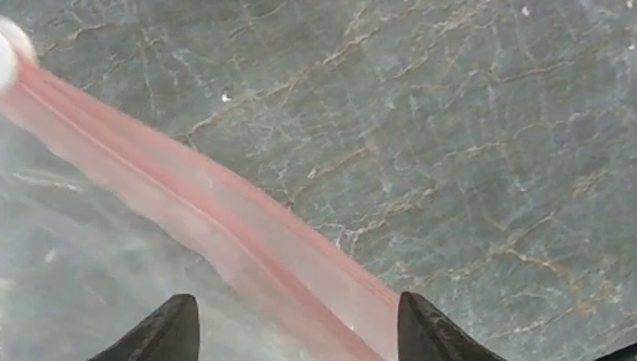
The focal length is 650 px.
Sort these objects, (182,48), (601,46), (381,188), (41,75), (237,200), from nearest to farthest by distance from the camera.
(41,75) → (182,48) → (237,200) → (381,188) → (601,46)

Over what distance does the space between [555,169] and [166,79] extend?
22.6 centimetres

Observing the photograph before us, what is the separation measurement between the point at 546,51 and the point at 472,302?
5.72 inches

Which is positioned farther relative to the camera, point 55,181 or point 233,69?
point 233,69

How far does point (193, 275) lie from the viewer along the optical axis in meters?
0.304

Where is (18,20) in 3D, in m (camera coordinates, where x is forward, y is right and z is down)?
(0.261, -0.121, -0.064)

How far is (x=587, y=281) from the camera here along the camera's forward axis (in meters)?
0.400

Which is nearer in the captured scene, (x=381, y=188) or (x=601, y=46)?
(x=381, y=188)

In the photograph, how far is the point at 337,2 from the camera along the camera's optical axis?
0.311 meters

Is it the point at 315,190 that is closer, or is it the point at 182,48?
the point at 182,48

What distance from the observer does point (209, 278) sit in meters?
0.308

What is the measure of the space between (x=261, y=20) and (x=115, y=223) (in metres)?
0.113

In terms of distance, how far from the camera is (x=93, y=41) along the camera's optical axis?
0.895 feet

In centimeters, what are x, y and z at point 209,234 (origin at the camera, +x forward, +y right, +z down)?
(30.5, -5.2, 2.6)

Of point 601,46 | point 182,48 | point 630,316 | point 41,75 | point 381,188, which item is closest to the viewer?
point 41,75

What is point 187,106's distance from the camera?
29.2 cm

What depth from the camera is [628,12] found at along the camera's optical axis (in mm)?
378

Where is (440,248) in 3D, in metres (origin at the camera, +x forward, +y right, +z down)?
(0.355, 0.067, 0.038)

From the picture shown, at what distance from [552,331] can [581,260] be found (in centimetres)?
4.8

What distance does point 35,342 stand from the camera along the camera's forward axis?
282 mm

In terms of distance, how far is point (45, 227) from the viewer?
0.906 feet

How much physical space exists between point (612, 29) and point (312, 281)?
223 millimetres

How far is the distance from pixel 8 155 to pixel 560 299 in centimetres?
31.7
